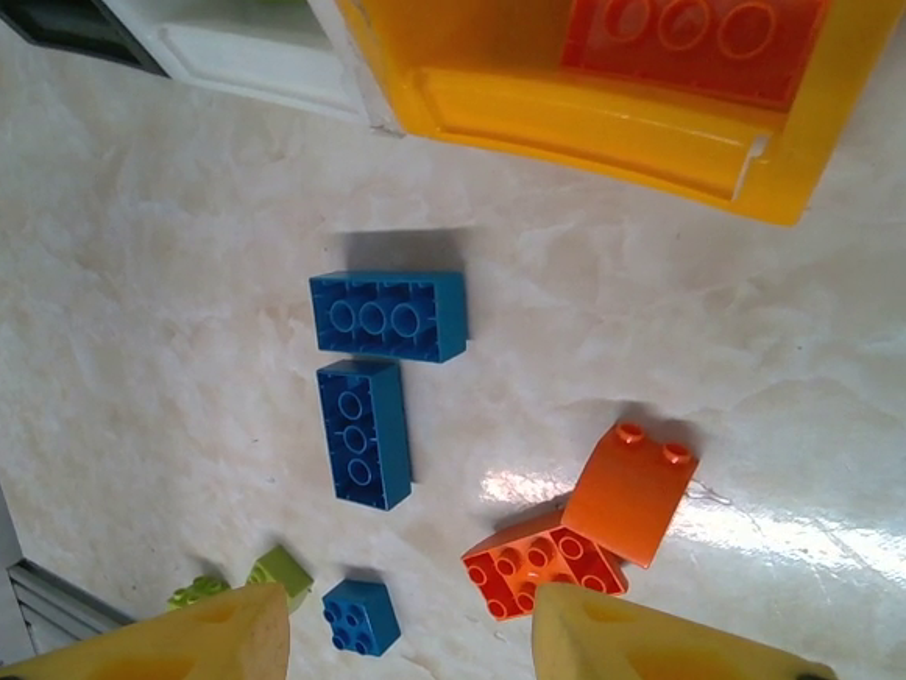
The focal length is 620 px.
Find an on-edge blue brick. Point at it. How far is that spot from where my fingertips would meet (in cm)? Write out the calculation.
Where the fingertips would meet: at (411, 612), depth ≈ 9.3 cm
On-edge blue brick: at (360, 390), depth ≈ 26.9 cm
Ahead = object depth - fingertip depth = 26.9 - 9.3 = 17.6 cm
Right of the fingertips ≈ -2.1 cm
Down from the fingertips ≈ -3.1 cm
Distance = sqrt(ahead^2 + right^2 + down^2) = sqrt(17.6^2 + (-2.1)^2 + (-3.1)^2) = 18.0 cm
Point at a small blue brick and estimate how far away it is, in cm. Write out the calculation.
Position in the image: (398, 315)
Edge pixels: (389, 272), (389, 356)
Size in the image = 356 - 272 = 84 px
Physical size ≈ 3.4 cm
Depth = focal length * physical size / size in the image = 620 * 3.4 / 84 = 25.1 cm
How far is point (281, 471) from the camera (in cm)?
34.8
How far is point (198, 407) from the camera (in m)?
0.377
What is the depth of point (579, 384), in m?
0.228
